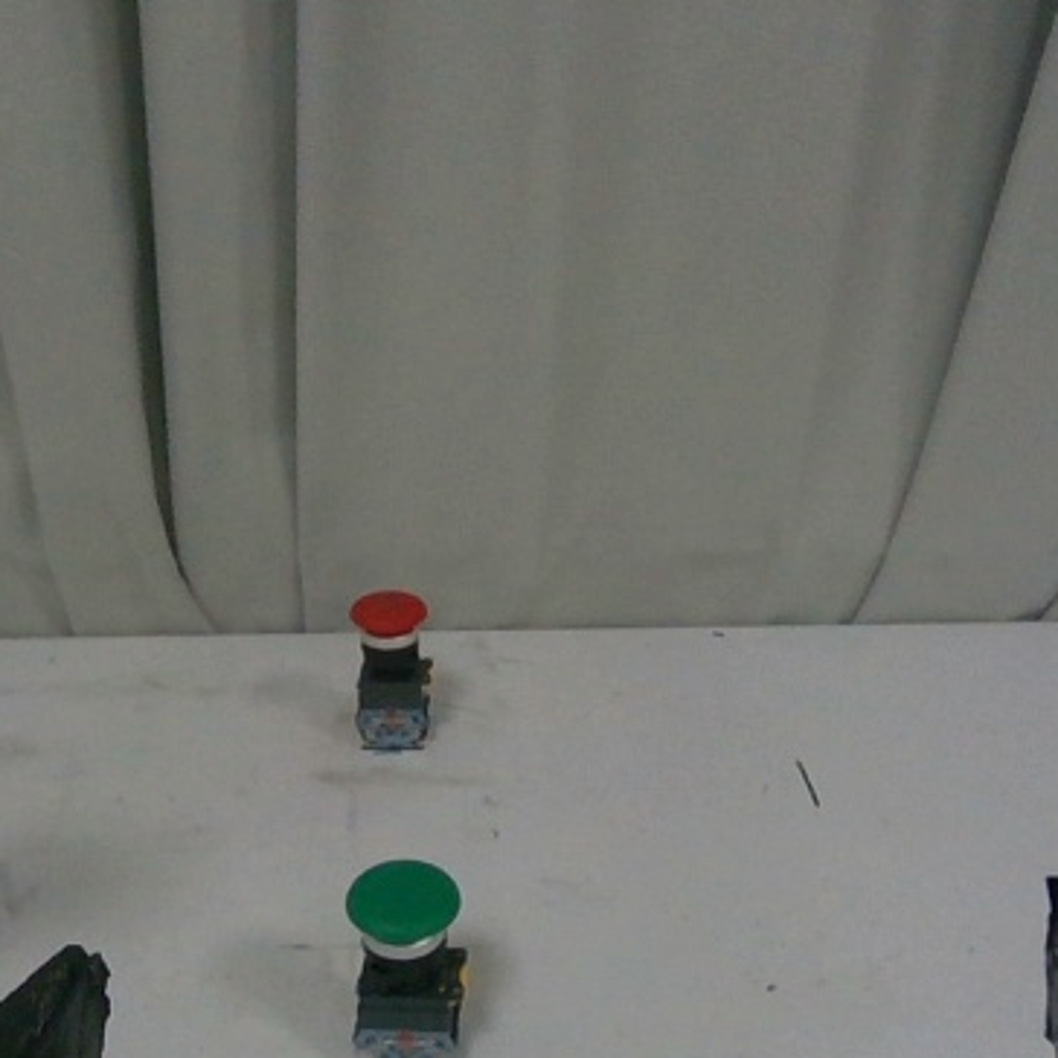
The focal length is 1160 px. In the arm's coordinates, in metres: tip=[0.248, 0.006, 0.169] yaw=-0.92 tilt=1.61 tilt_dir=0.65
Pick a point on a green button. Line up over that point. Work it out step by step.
Green button: pixel (402, 972)
Spot straight below the gripper: below the image
Gap right in the image ≈ -0.025 m
Gap up in the image ≈ 0.219 m
Image right, in the arm's axes = (cos(yaw), sin(yaw)) = (cos(-0.92), sin(-0.92)) = (0.606, -0.796)
Image up, in the arm's axes = (-sin(yaw), cos(yaw)) = (0.796, 0.606)
Move = gap right × image right + gap up × image up = -0.025 × (0.606, -0.796) + 0.219 × (0.796, 0.606) = (0.159, 0.153) m
Target = tip + move = (0.248, 0.006) + (0.159, 0.153) = (0.407, 0.159) m
Length of the move = √(0.159² + 0.153²) = 0.221 m
Lined up already (within 0.02 m)? 0.221 ≥ 0.02, so no
